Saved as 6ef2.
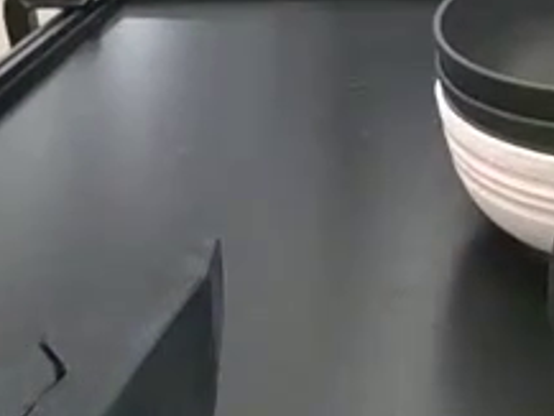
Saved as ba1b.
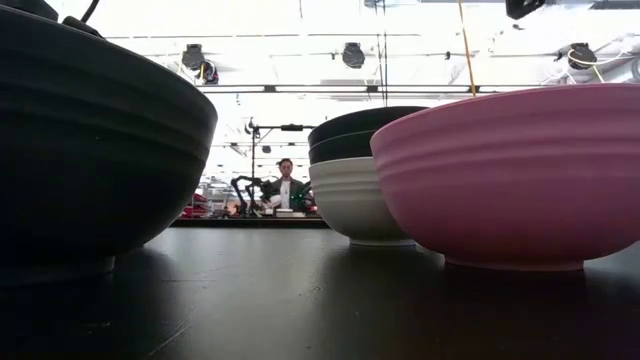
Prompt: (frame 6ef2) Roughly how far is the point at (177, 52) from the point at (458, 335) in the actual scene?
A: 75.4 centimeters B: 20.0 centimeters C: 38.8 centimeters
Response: C

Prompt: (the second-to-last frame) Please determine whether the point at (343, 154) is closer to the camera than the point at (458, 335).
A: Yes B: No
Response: B

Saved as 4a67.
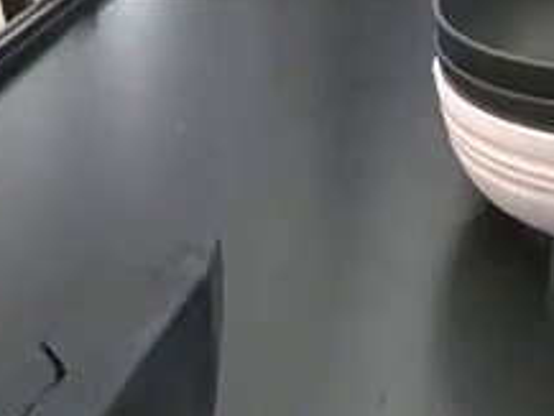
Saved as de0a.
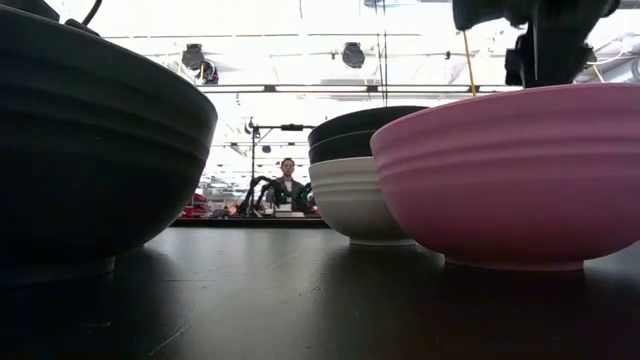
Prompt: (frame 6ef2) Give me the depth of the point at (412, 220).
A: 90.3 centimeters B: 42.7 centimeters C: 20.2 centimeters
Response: B

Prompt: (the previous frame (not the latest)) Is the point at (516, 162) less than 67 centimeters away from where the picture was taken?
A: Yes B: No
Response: A

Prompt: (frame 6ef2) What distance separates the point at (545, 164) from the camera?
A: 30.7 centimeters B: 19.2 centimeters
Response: A

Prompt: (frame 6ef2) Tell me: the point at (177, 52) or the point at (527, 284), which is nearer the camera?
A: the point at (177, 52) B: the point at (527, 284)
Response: B

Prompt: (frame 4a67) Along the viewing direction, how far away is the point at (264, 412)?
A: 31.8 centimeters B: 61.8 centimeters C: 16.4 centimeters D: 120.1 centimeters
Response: A

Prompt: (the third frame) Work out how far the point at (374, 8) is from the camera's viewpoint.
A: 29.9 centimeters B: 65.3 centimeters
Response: B

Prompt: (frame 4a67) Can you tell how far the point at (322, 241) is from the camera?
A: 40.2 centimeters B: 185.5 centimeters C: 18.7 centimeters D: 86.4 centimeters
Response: A

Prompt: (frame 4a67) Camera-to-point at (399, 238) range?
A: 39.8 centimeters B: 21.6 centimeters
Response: A

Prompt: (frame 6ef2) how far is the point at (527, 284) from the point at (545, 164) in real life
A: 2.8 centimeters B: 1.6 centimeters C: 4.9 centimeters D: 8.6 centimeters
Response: D

